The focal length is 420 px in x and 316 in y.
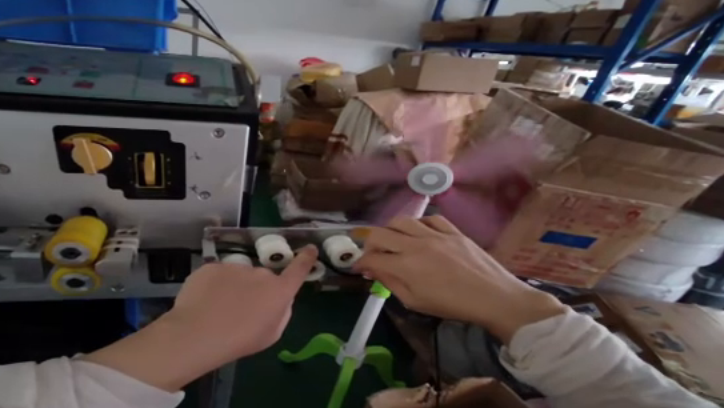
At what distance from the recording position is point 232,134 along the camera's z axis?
0.340 meters

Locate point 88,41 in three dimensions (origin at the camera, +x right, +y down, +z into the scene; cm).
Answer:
(-30.0, -23.8, 42.5)

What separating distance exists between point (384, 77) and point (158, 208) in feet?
9.401

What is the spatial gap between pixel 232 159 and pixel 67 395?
24.8cm

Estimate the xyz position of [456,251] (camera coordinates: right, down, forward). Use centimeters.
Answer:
(6.8, 4.8, 33.1)

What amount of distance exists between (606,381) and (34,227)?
445 millimetres

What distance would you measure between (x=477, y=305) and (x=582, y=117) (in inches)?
50.33

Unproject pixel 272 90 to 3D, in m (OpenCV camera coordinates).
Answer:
(-0.692, -1.135, 3.165)

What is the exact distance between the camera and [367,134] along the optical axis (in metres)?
2.216

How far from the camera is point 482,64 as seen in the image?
2.245 metres

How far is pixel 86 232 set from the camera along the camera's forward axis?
0.967 ft

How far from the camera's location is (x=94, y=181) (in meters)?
0.317

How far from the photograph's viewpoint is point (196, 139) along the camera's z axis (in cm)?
33.2

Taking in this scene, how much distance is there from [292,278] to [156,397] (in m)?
0.141

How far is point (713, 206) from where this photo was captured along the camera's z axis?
1235mm

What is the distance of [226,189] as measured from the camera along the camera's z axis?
0.364 meters

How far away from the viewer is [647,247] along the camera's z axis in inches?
50.19
